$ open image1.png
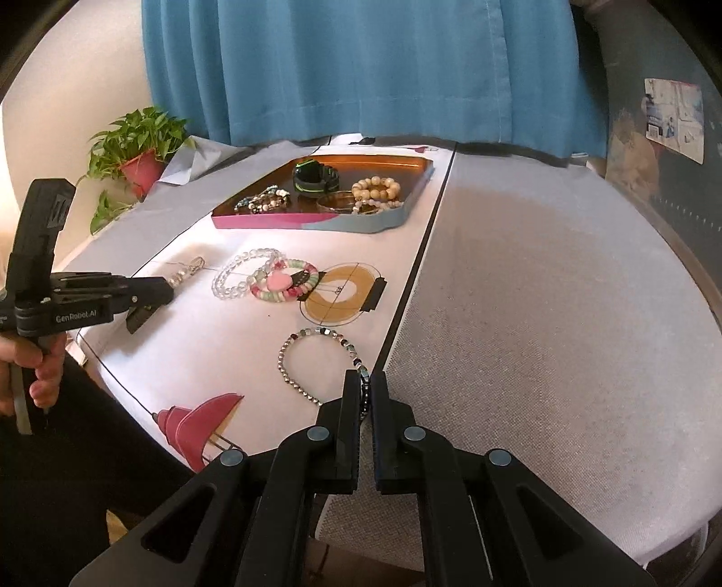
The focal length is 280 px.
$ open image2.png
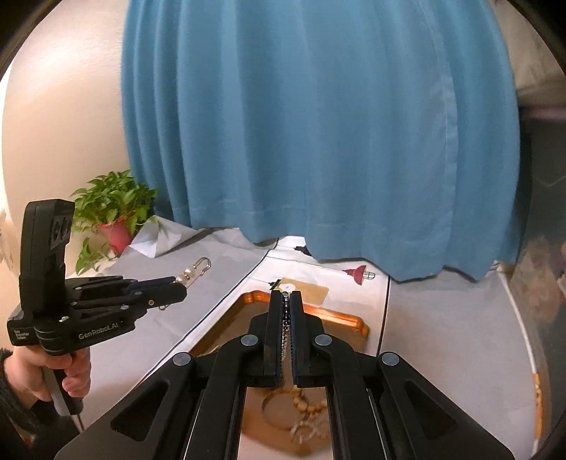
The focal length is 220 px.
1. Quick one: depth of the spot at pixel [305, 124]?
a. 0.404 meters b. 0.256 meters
a.
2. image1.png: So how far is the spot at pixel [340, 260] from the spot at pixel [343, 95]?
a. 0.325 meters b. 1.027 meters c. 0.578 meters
c.
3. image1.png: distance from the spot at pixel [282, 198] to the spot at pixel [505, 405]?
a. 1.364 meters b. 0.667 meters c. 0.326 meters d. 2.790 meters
c.
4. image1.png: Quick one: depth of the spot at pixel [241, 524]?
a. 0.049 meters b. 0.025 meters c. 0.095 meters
a.
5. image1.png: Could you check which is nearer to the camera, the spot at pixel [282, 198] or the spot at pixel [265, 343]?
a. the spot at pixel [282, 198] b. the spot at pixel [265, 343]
b.
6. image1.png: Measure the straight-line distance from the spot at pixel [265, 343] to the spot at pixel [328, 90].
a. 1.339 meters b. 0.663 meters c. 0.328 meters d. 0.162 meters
b.
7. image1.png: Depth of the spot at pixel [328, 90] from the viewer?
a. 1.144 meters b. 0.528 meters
b.
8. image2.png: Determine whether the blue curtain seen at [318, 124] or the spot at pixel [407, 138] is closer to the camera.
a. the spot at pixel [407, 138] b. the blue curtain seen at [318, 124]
a.
